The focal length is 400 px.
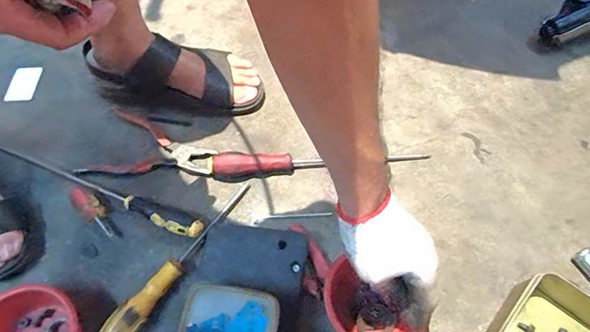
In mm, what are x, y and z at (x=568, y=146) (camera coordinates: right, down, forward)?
(414, -30, 586)

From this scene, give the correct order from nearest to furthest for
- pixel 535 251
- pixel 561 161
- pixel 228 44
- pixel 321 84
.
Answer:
pixel 321 84, pixel 535 251, pixel 561 161, pixel 228 44

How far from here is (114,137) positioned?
2.013 feet

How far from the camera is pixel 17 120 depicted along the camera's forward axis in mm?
648

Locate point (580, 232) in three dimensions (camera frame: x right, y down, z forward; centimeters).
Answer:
(38.6, 8.9, 52.1)

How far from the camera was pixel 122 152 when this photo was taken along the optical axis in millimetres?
602

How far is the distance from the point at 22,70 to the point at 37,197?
258 millimetres

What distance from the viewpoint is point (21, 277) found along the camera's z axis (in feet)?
1.73

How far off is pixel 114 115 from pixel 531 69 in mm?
688

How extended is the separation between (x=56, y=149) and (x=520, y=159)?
2.249 feet

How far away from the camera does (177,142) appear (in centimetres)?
60.1

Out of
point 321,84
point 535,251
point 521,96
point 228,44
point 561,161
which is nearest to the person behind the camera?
point 321,84

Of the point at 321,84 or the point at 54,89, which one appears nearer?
the point at 321,84

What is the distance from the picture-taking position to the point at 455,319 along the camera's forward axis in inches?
18.54

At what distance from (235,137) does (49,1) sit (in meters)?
0.35

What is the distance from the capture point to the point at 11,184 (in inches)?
23.30

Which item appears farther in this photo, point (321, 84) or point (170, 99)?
point (170, 99)

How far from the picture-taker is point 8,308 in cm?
45.8

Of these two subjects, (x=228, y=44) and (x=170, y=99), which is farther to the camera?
(x=228, y=44)

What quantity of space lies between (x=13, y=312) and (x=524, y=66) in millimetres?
808

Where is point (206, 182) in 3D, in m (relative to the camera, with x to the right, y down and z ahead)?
(-0.124, 0.024, 0.571)

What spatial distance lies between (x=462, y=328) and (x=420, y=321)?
0.329 feet

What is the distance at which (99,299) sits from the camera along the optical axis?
1.620ft
